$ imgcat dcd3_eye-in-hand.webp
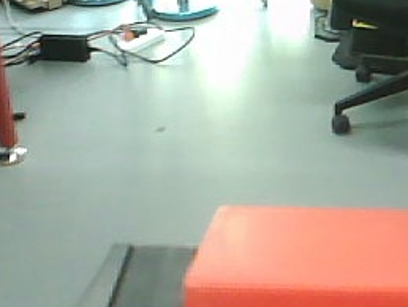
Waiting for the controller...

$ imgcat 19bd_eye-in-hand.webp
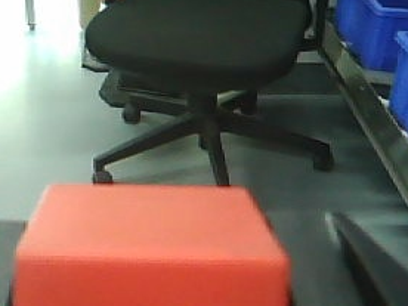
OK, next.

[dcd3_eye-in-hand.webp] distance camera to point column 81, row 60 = 9 ft
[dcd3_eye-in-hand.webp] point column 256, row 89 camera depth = 8 ft
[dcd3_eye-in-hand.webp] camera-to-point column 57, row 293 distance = 6 ft
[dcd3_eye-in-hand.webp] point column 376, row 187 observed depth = 6 ft
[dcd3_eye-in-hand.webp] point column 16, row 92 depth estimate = 9 ft
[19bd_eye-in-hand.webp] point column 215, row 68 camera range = 5 ft
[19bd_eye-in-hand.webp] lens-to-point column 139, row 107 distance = 7 ft
